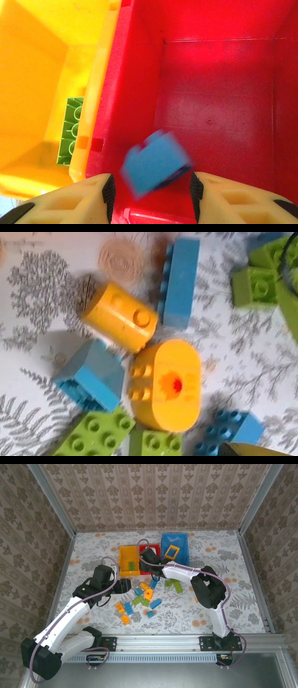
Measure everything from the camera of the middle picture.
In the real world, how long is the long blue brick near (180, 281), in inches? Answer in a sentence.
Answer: Measured end to end, the long blue brick near (180, 281) is approximately 2.7 in.
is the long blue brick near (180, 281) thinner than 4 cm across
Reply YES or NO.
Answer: YES.
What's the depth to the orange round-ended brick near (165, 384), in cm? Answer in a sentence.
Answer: Seen from the camera, the orange round-ended brick near (165, 384) lies at a depth of 25.2 cm.
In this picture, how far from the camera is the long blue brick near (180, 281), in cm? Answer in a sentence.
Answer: In this image, the depth of the long blue brick near (180, 281) is roughly 27.3 cm.
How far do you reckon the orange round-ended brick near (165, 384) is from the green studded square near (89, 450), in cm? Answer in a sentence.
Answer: The real-world distance between the orange round-ended brick near (165, 384) and the green studded square near (89, 450) is approximately 6.7 cm.
